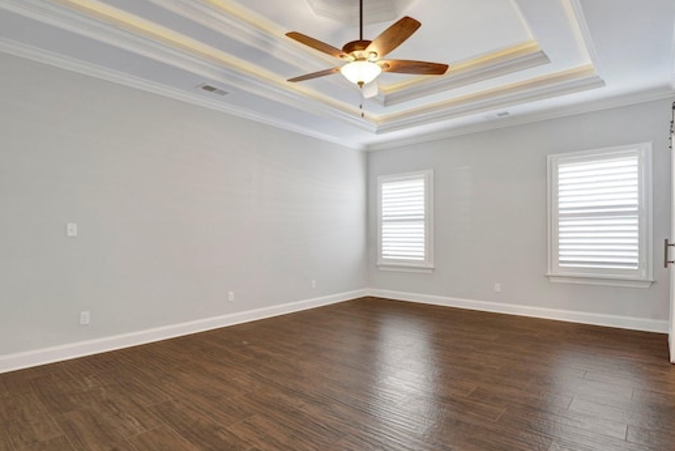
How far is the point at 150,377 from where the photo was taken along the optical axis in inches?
127

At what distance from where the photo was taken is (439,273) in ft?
20.8

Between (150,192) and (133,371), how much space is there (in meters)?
1.93

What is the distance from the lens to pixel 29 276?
3.45 metres

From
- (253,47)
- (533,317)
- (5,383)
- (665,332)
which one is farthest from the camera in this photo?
(533,317)

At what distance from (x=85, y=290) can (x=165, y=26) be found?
8.68ft

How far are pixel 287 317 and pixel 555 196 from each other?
401cm

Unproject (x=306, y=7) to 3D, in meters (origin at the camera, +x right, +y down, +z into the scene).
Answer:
(-0.28, -1.91, 3.37)

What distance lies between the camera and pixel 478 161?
5978 mm

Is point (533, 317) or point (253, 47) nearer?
point (253, 47)

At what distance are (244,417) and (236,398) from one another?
323 mm

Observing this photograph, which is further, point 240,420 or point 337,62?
point 337,62

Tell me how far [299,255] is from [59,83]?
3.65m

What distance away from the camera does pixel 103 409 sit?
263cm

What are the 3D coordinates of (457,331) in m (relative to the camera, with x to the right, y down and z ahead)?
(1.45, 1.28, 4.71)

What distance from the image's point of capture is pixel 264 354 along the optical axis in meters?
3.83

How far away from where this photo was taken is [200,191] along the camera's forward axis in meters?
4.76

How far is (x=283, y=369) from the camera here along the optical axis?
11.3 ft

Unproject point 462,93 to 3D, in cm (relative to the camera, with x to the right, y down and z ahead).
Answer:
(166, -175, 514)

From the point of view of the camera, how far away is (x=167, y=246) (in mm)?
4438

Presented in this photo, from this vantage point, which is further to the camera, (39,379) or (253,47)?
(253,47)

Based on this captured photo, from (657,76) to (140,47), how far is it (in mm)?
5290

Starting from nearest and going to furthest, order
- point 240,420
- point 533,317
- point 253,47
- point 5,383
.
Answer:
point 240,420
point 5,383
point 253,47
point 533,317
